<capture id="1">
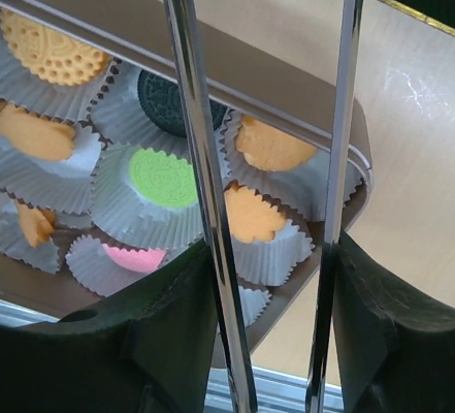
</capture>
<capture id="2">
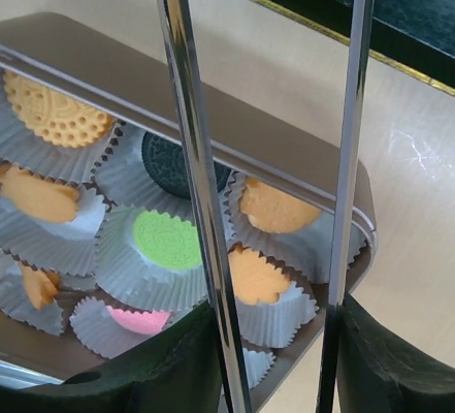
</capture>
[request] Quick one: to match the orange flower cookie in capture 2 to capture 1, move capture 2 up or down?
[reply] up
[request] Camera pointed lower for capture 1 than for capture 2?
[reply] yes
